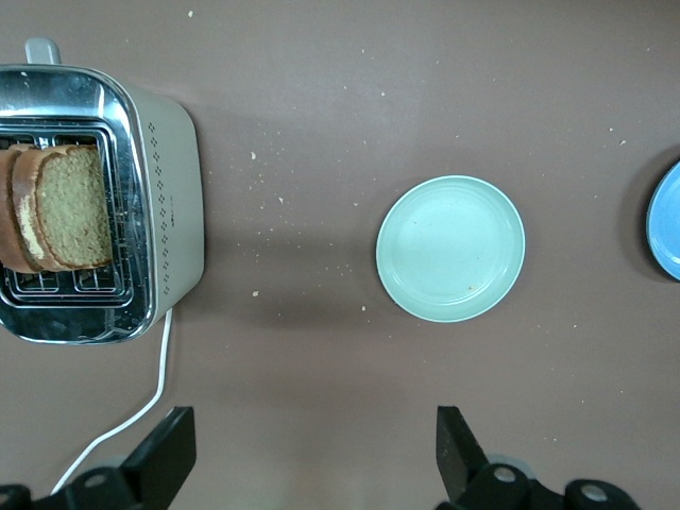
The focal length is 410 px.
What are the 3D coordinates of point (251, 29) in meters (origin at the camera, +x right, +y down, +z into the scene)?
(-0.112, -0.279, 0.494)

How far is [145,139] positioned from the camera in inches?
14.37

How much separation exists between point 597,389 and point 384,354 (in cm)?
33.5

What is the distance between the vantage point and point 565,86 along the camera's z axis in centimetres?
52.0

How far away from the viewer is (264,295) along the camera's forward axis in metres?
0.57

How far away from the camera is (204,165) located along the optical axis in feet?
1.74

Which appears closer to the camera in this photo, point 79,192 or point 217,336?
point 79,192

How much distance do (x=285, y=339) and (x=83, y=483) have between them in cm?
49.2

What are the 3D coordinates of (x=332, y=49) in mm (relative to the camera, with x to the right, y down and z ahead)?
(-14, -258, 502)

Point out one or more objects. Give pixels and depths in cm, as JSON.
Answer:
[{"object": "pale green plate", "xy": [449, 247], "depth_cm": 56.1}]

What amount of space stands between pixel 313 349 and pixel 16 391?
439 mm

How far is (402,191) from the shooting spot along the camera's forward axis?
1.792 ft

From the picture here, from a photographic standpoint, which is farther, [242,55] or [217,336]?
[217,336]

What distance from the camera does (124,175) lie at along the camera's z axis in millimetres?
355

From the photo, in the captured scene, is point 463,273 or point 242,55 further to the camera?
point 463,273

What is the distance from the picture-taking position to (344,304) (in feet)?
1.90

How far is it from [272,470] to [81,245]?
46.0 cm

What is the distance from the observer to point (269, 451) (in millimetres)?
632
